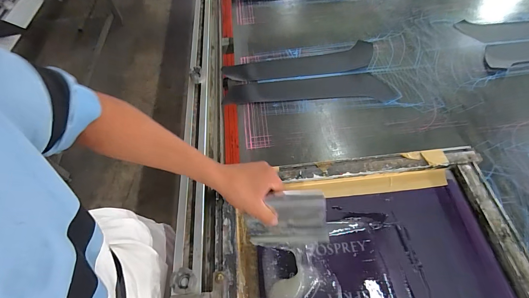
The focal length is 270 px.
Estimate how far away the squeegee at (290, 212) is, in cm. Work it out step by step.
Opposite edges: (244, 218), (326, 218)
Real size ≈ 13.8 cm
Size in the image = 326 - 244 = 82 px
Depth = focal length · real size / size in the image = 270 · 13.8 / 82 = 45.4 cm
